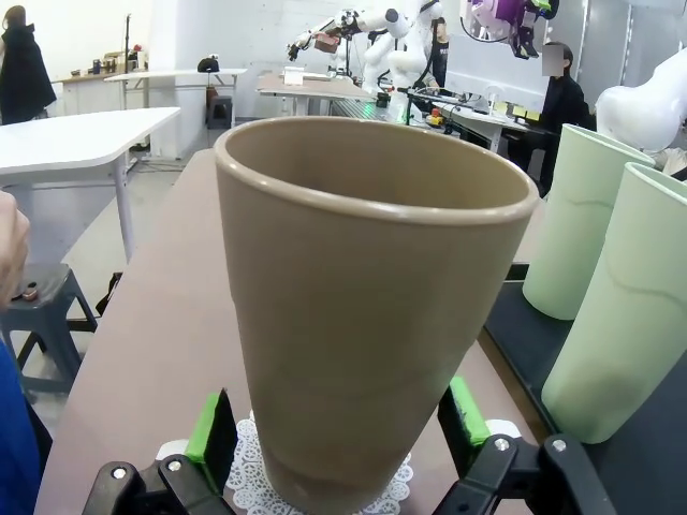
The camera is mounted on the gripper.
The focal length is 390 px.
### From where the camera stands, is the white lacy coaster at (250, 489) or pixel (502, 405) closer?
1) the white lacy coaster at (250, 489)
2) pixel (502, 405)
1

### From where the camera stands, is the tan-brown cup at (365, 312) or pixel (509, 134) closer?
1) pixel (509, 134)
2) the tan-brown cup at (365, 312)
2

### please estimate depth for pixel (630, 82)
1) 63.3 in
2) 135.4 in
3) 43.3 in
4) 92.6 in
4

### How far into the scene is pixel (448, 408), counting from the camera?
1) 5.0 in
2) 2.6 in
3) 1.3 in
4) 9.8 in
1

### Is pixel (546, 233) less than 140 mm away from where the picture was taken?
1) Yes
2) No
2

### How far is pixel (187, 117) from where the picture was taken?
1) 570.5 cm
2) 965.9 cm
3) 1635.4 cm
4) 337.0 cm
4

